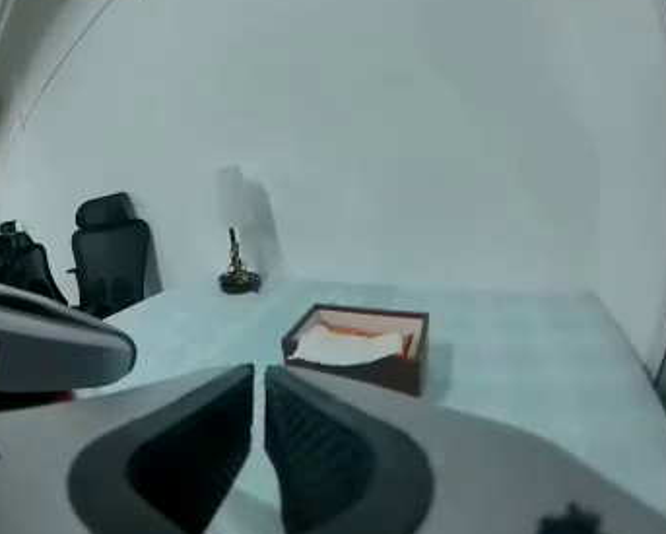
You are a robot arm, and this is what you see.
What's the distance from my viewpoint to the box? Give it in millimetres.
399
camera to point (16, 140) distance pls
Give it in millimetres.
1752
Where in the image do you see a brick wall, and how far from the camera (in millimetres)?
Not visible.
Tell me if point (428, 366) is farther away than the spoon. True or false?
Spoon not visible.
